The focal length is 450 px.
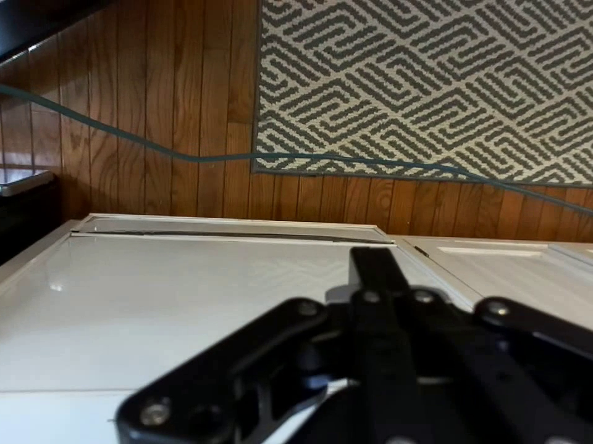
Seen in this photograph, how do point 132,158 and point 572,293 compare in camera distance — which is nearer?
point 572,293

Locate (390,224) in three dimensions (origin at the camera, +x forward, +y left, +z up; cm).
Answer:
(105.4, -21.6, -0.5)

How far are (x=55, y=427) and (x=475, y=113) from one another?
0.98m

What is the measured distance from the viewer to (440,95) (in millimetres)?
995

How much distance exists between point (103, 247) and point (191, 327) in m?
0.32

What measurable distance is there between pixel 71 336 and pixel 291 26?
0.73 meters

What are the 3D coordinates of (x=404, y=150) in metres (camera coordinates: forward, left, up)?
(1.015, -0.239, 0.159)

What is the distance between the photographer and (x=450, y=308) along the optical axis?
0.411 ft

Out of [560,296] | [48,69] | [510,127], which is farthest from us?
[510,127]

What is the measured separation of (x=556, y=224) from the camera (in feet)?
3.63

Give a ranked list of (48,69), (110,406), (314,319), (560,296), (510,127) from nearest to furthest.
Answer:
(314,319)
(110,406)
(560,296)
(48,69)
(510,127)

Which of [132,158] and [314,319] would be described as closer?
[314,319]

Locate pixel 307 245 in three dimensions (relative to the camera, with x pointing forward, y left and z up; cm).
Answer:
(82.9, -1.9, -4.4)

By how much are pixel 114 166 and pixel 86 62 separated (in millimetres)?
214

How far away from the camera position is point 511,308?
12.0cm

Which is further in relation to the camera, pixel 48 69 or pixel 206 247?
pixel 48 69

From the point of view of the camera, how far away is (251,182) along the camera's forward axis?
3.292 feet

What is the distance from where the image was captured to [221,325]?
0.49 meters

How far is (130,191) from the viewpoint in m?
1.00

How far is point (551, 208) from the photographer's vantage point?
1094 mm

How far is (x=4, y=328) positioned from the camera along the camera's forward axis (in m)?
0.44

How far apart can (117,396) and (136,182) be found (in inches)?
28.20

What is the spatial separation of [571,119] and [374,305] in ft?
3.73
